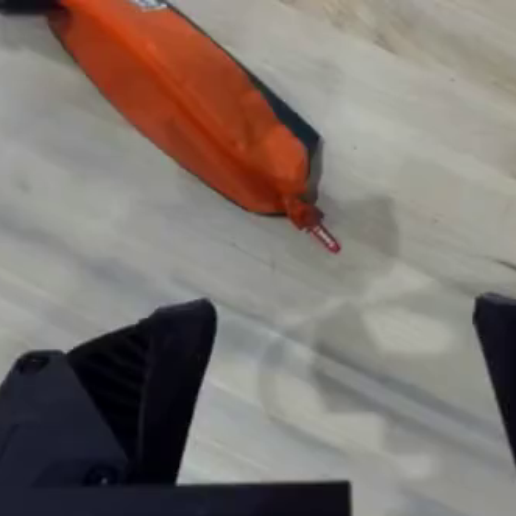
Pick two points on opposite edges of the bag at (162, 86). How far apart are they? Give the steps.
Real size ≈ 8.2 cm
Edges: (135, 127), (202, 29)
Apparent size = sqrt((202 - 135)^2 + (127 - 29)^2) = 119 px
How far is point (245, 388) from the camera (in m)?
0.43
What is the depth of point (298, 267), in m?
0.43
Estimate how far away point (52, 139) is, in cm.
44.0
